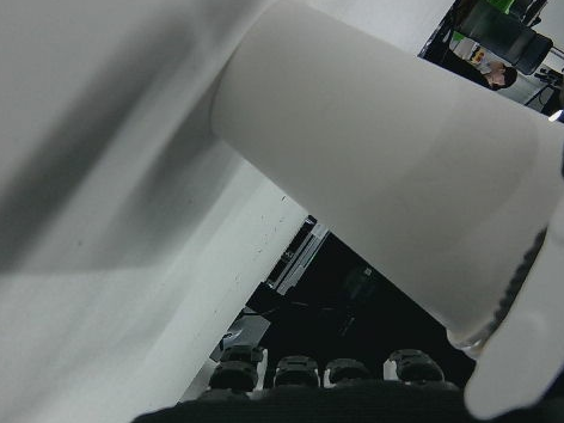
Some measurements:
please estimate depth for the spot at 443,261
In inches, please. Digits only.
5.6
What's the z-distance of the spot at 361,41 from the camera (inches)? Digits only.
6.4
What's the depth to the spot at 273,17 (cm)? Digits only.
16.9
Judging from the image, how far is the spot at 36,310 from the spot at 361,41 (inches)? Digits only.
4.7
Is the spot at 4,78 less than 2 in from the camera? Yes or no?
no
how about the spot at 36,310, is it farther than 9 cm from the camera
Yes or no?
yes
